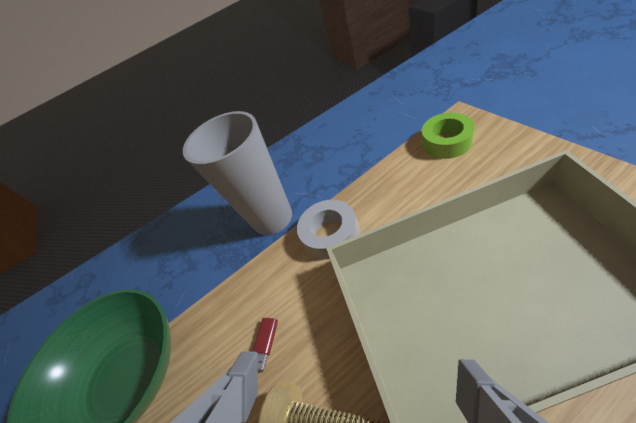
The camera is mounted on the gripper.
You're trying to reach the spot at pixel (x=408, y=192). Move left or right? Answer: Right, as far as I can tell.
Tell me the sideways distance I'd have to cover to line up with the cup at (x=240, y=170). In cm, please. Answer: I'd say 8.4 cm left.
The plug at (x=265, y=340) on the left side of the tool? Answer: Yes.
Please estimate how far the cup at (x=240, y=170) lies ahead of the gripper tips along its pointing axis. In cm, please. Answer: Around 14.7 cm to go.
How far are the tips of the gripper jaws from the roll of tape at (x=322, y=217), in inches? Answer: Around 8.4 in to the roll of tape at (x=322, y=217).
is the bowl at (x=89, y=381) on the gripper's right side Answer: No.
